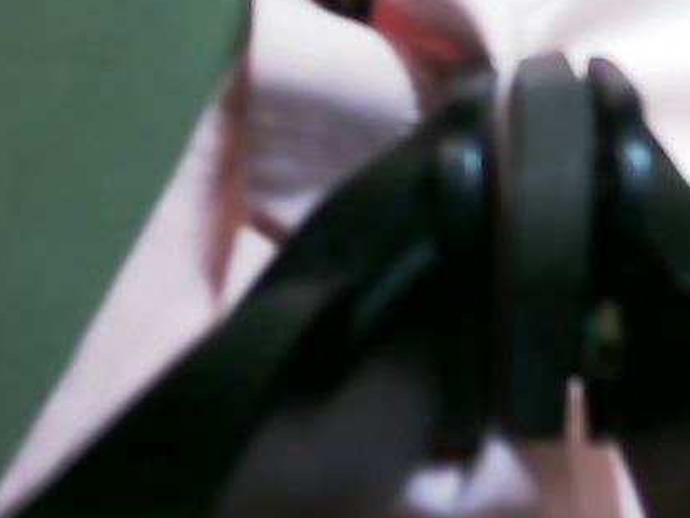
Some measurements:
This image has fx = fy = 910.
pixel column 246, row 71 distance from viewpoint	6 inches
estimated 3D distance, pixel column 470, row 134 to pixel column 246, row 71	3 inches
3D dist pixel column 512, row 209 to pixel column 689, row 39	2 inches
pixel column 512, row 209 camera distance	4 inches
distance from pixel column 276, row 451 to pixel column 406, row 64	3 inches
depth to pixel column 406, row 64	6 inches
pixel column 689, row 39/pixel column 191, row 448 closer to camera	pixel column 191, row 448
